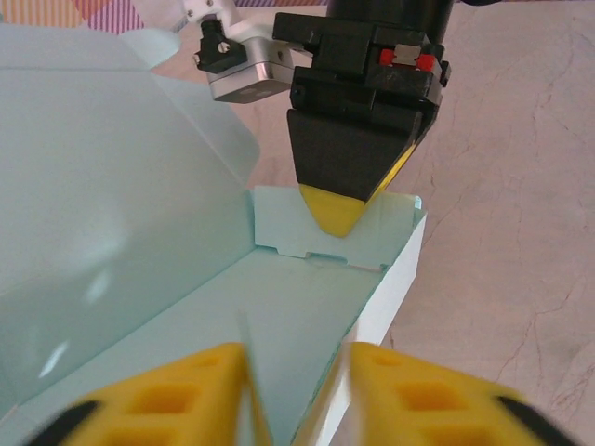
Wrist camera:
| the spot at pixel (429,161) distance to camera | 31.5 cm. |
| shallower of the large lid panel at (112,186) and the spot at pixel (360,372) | The spot at pixel (360,372). |
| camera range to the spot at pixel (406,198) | 18.2 cm. |
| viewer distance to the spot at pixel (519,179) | 28.4 cm. |
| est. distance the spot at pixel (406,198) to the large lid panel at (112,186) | 14.3 cm. |
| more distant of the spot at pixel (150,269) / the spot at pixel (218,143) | The spot at pixel (218,143). |
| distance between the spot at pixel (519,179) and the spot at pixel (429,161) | 7.0 cm. |
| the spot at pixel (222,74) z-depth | 20.4 cm. |
